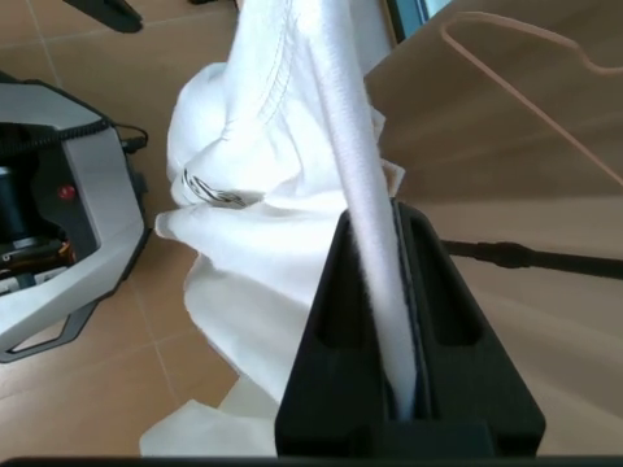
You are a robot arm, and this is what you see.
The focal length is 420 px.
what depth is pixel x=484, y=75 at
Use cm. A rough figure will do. ~77 cm
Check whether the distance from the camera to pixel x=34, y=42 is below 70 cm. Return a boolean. False
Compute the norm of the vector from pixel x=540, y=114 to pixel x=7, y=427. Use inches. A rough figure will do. ~57 in
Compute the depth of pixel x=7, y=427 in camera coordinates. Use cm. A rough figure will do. ~112 cm
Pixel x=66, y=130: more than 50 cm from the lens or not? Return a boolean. True
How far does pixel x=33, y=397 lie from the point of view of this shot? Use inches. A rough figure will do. ~45 in
